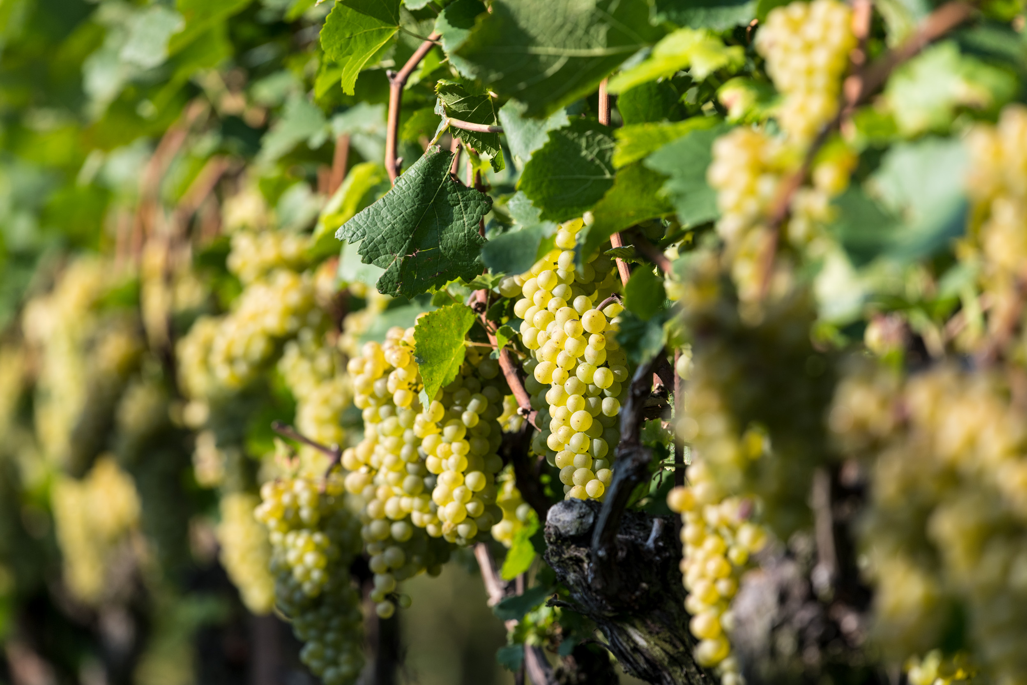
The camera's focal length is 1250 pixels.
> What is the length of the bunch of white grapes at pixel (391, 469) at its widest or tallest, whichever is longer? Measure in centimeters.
18.0 cm
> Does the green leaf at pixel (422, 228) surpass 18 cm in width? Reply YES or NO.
NO
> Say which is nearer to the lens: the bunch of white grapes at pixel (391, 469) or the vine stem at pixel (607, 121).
the vine stem
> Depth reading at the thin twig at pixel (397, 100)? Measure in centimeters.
81.8 cm
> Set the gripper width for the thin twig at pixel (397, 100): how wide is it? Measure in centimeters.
0.8 cm
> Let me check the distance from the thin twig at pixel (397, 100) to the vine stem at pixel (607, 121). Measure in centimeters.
17.2 cm
